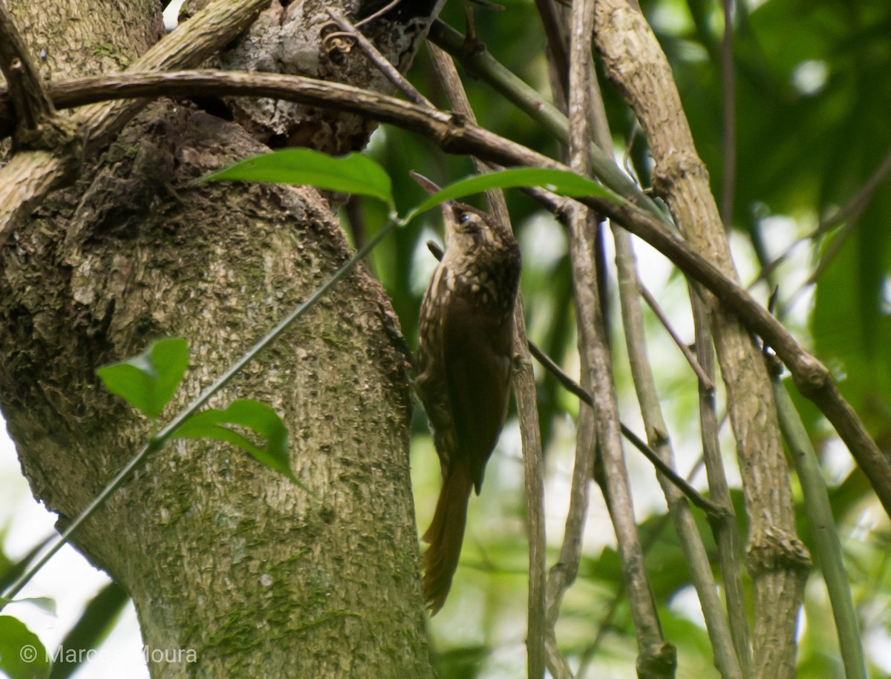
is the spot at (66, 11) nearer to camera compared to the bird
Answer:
Yep
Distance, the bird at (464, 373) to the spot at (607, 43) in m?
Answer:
0.216
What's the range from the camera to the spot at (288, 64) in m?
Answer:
0.462
